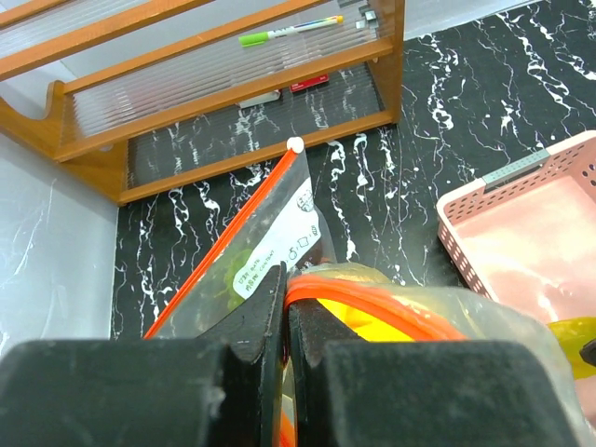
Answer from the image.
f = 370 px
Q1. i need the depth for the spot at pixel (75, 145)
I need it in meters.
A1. 0.507m

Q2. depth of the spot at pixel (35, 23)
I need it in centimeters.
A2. 38.7cm

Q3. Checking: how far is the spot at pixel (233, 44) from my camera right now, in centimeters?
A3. 50.7cm

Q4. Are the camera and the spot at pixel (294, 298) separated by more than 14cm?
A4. No

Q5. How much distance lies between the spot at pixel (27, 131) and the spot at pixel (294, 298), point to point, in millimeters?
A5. 510mm

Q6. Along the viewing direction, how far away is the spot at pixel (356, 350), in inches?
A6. 1.3in

